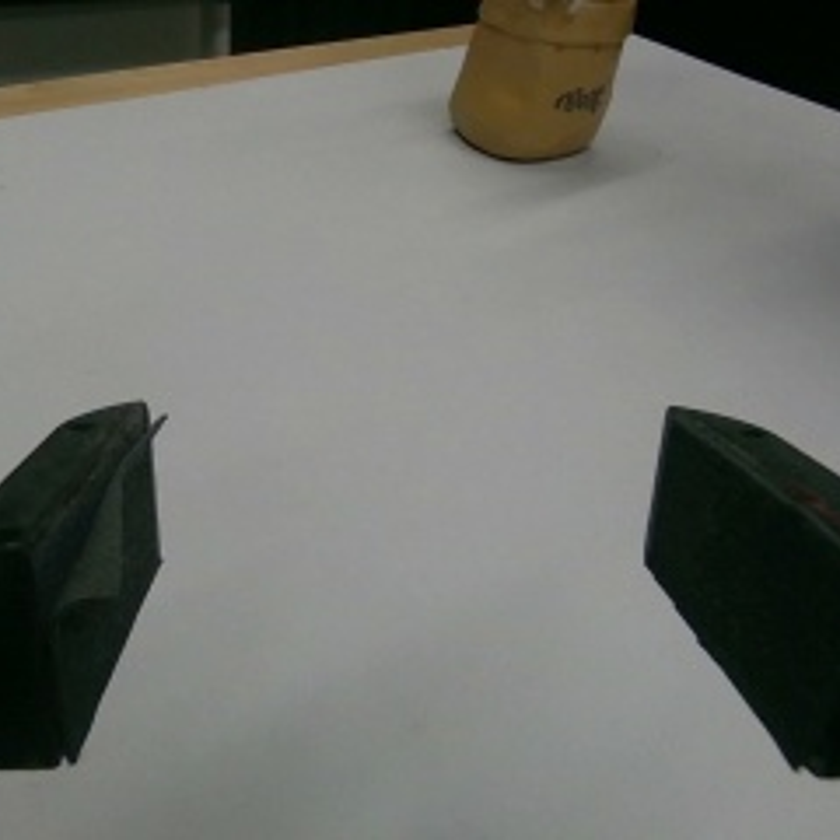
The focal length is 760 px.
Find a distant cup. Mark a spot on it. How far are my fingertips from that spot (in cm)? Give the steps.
Where the fingertips would meet: at (394, 471), depth ≈ 11.4 cm
Distant cup: at (540, 89), depth ≈ 37.8 cm
Forward = object depth - fingertip depth = 37.8 - 11.4 = 26.4 cm
Right of the fingertips ≈ 9.5 cm
Down from the fingertips ≈ -17.3 cm
Total distance = √(forward² + right² + down²) = √(26.4² + 9.5² + (-17.3)²) = 33.0 cm
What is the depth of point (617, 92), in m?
0.512
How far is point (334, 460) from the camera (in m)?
0.230
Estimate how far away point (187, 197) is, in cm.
34.5
